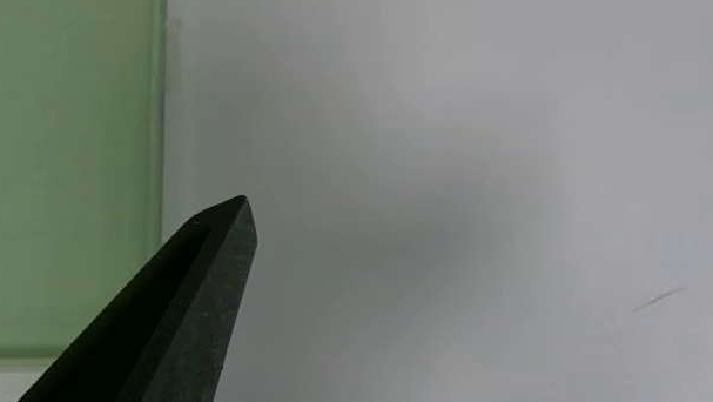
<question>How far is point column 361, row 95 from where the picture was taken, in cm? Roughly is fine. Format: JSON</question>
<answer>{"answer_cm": 32}</answer>
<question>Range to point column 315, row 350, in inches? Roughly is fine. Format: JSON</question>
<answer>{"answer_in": 12}</answer>
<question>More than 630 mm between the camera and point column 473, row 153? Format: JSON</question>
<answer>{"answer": false}</answer>
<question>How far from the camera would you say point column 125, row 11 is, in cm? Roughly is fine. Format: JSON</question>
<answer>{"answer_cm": 34}</answer>
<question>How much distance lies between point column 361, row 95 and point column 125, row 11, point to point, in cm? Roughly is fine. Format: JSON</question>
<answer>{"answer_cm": 10}</answer>
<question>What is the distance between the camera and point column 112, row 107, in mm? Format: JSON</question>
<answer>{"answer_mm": 333}</answer>
